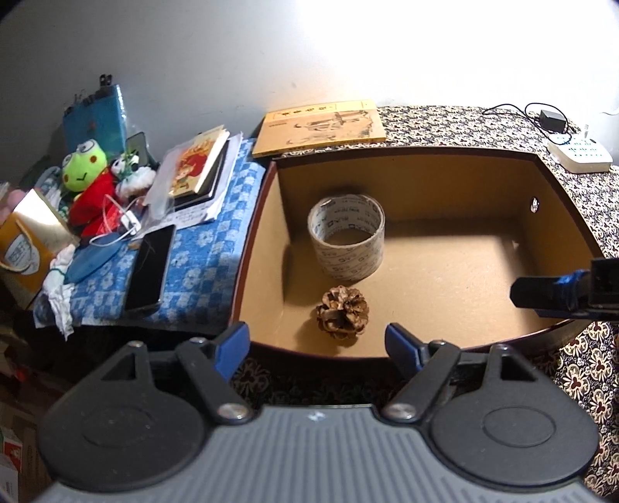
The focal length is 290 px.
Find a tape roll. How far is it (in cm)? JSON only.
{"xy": [347, 262], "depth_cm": 28.6}
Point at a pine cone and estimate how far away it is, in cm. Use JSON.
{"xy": [342, 313], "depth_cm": 25.5}
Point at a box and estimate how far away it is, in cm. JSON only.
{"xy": [465, 228], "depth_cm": 33.1}
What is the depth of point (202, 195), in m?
0.466
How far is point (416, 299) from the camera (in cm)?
28.6
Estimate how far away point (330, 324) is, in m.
0.253
